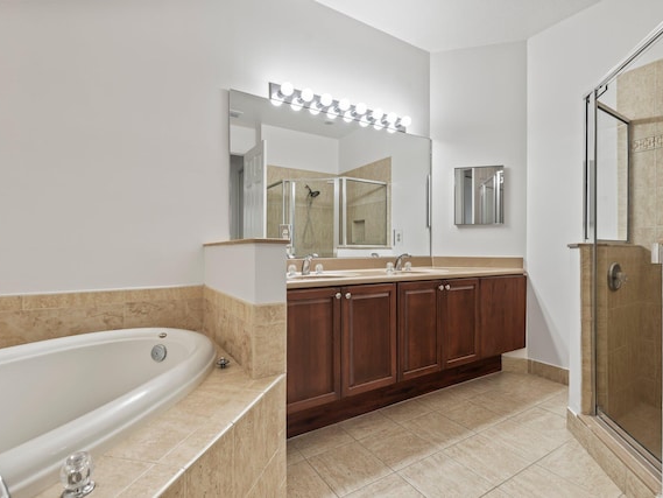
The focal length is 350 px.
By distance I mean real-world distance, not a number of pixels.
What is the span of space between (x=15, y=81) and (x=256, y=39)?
1220 millimetres

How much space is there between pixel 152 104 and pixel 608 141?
2.39 meters

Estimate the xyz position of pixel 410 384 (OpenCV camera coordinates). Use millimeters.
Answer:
(514, 872, 2226)

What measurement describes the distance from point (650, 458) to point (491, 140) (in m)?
2.24

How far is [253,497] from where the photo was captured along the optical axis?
1006mm

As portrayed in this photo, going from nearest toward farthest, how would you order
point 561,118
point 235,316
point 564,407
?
point 235,316 < point 564,407 < point 561,118

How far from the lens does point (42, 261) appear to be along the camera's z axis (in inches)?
62.9

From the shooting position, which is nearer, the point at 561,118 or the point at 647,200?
the point at 647,200

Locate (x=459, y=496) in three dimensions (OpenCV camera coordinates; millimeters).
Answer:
(503, 967, 1348)

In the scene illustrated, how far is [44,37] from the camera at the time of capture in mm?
1587

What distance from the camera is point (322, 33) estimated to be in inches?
93.6

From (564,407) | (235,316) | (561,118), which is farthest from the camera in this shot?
(561,118)

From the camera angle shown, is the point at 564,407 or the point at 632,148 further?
the point at 564,407

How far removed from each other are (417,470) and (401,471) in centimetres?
7

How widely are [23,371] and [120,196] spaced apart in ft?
2.75

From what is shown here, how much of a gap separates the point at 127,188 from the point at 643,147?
250 cm

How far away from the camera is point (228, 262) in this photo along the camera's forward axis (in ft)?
5.11

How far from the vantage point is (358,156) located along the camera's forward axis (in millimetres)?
2530

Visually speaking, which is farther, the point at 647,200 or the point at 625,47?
the point at 625,47

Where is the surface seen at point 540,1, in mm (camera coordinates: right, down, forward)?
(1392, -1646, 2284)

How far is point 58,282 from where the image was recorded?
1.63m

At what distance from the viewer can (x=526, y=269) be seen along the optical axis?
2669 millimetres

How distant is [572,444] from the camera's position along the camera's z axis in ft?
5.50
